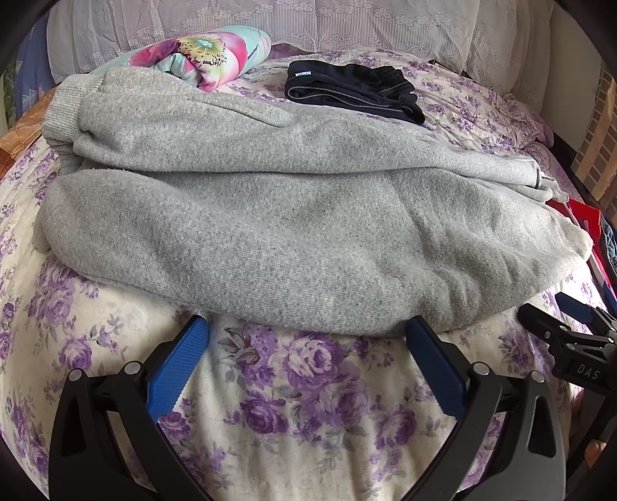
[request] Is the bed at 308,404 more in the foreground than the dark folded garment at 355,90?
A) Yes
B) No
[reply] A
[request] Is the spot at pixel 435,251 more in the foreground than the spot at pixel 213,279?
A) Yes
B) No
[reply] B
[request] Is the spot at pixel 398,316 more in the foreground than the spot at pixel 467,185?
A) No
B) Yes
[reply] B
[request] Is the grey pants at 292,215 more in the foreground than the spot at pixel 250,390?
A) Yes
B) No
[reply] B
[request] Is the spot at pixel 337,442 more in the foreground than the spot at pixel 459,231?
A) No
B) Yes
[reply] B
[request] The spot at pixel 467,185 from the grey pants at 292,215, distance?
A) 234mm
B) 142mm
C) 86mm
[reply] B
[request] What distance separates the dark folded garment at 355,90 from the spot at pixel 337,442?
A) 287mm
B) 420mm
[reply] B
